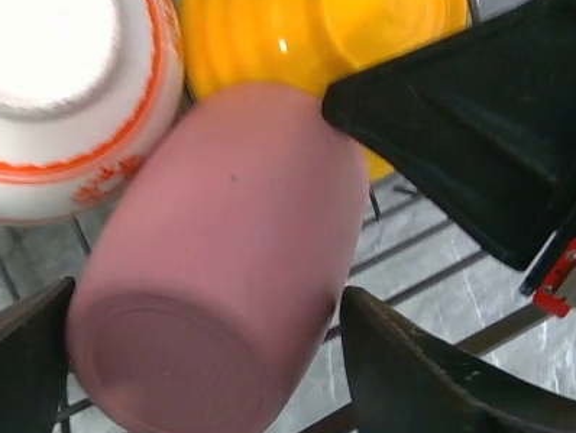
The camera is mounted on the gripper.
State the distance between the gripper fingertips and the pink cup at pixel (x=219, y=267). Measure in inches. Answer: I estimate 1.1 inches.
